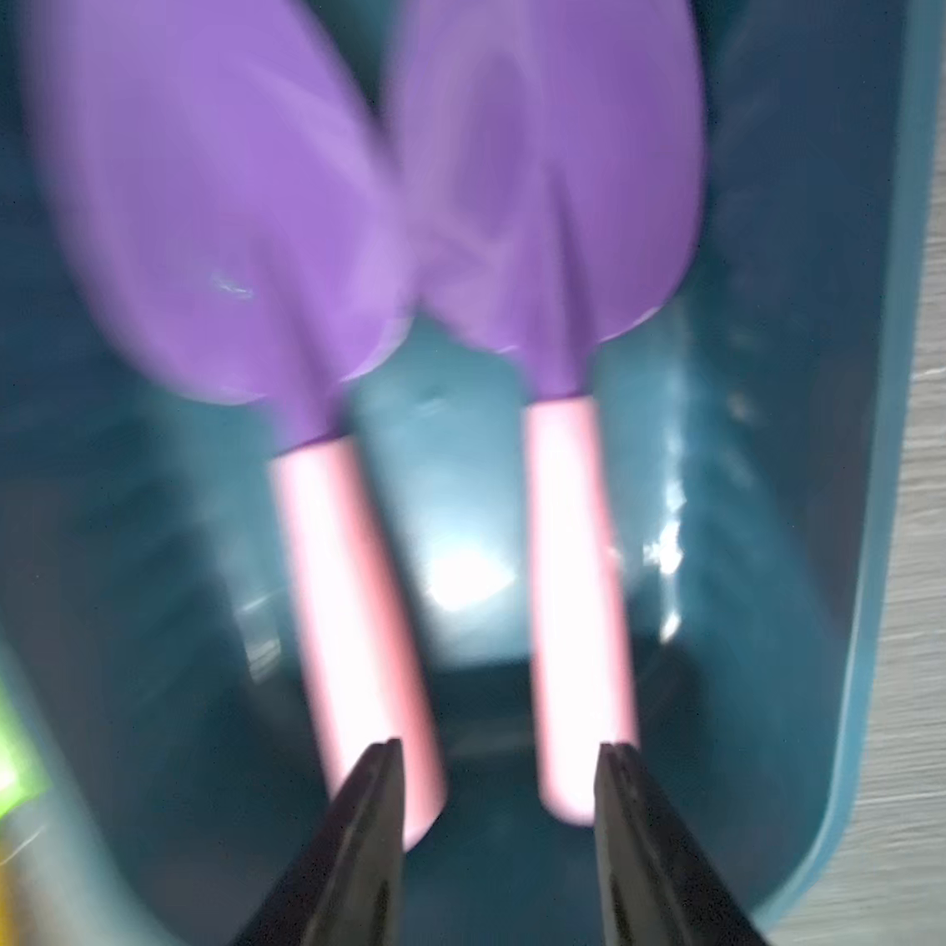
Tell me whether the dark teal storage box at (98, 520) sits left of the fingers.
Yes.

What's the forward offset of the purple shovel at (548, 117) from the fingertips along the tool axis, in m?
0.075 metres.

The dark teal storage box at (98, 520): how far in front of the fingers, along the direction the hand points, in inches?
1.9 inches.

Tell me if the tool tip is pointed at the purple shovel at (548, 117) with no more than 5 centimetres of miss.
No.

